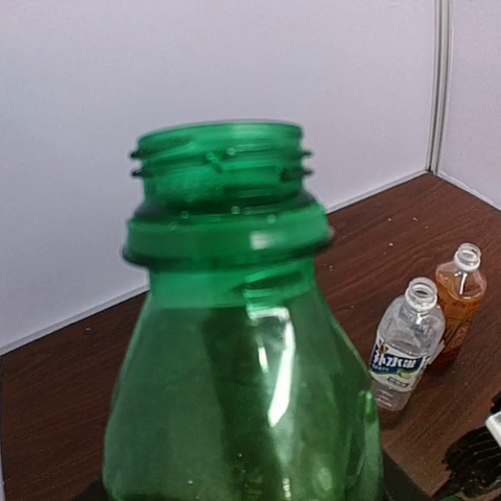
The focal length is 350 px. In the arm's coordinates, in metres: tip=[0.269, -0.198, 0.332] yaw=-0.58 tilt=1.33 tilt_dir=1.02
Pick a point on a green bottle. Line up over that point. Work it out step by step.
Green bottle: at (243, 402)
Where the gripper would land: (252, 443)
Offset right in the picture ≈ 0.005 m (as if seen from straight overhead; perspective puts the point's pixel left of the landing spot)
Offset up in the picture ≈ -0.013 m (as if seen from straight overhead; perspective puts the point's pixel above the landing spot)
Picture right, in the arm's axes = (cos(yaw), sin(yaw)) = (cos(-0.58), sin(-0.58)) = (0.836, -0.548)
Picture up, in the arm's axes = (-sin(yaw), cos(yaw)) = (0.548, 0.836)
Move = offset right * picture right + offset up * picture up = 0.005 * (0.836, -0.548) + (-0.013) * (0.548, 0.836) = (-0.003, -0.014) m
Target = tip + move = (0.269, -0.198) + (-0.003, -0.014) = (0.266, -0.212) m
Length of the move = sqrt((-0.003)^2 + (-0.014)^2) = 0.014 m
Lined up already (within 0.02 m)? 0.014 < 0.02, so yes
